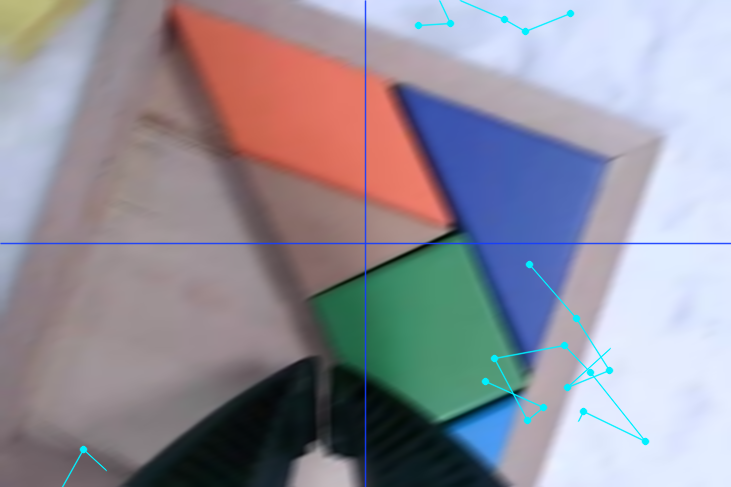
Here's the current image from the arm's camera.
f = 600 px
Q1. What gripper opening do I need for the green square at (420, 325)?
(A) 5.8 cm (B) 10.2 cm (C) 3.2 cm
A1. (C)

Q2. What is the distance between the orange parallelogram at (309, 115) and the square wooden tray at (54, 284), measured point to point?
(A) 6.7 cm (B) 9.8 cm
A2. (A)

